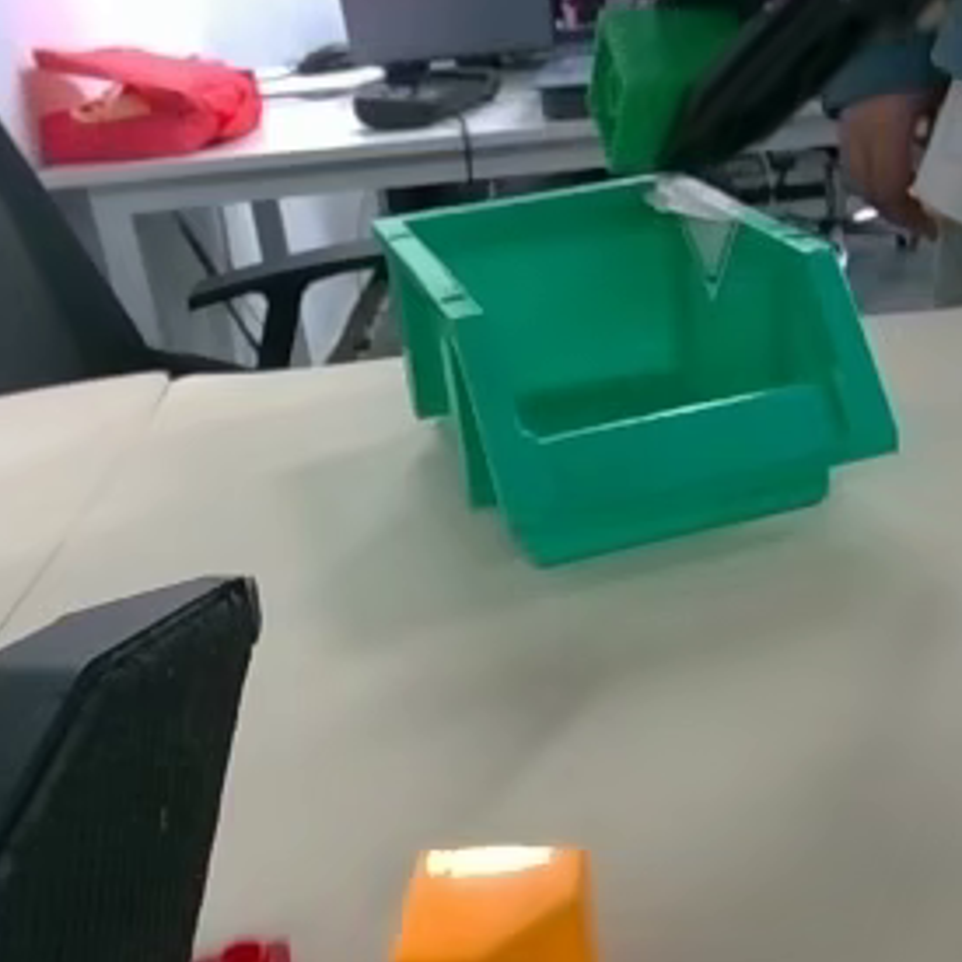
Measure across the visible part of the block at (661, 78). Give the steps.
True span ≈ 4.8 cm
Edge pixels: (650, 170), (670, 7)
Apparent span = √((670 - 650)² + (170 - 7)²) = 164 px
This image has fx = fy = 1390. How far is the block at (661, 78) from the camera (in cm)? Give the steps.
Depth = focal length · true span / apparent span = 1390 · 4.8 / 164 = 40.7 cm
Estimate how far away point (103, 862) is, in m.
0.072
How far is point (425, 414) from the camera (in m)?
0.575
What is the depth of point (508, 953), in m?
0.244
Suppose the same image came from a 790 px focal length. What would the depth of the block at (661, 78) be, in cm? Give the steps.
Depth = focal length · true span / apparent span = 790 · 4.8 / 164 = 23.1 cm
